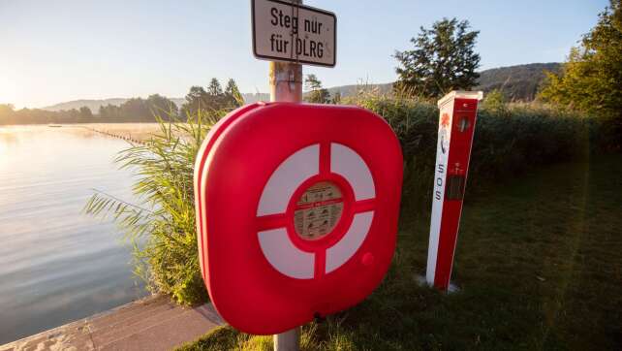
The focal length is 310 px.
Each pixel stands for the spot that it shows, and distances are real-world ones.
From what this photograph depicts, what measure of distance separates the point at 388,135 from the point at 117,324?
2.46 m

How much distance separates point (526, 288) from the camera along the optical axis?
9.20 ft

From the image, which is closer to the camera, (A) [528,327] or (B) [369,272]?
(B) [369,272]

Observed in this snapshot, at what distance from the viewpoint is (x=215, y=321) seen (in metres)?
2.32

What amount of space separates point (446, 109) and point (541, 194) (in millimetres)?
5523

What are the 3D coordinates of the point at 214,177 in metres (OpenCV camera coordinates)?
(-0.31, 0.01, 0.98)

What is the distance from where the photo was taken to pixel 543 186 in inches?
275

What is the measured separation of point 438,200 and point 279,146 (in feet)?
6.03

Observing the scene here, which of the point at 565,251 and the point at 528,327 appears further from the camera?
the point at 565,251

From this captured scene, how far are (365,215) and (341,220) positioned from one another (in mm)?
121

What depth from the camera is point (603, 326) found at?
2.28m

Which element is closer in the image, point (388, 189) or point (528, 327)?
point (388, 189)

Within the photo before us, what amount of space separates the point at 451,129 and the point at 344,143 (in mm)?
1422

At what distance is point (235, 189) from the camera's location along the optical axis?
3.31 feet

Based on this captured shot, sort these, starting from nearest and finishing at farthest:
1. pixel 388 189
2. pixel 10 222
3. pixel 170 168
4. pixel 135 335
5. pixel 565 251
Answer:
pixel 388 189
pixel 135 335
pixel 170 168
pixel 565 251
pixel 10 222

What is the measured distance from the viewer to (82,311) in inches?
135

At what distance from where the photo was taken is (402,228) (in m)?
4.35

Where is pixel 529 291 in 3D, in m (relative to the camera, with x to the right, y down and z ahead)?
(1.97, 1.04, 2.77)

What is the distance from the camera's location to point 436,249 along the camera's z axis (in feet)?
8.50

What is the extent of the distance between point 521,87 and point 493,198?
1853 inches

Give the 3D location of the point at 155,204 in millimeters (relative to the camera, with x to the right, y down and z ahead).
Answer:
(-1531, 281, 3025)

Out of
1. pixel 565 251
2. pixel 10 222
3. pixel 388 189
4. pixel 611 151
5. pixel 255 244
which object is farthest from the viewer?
pixel 611 151

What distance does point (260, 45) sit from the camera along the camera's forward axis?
129cm
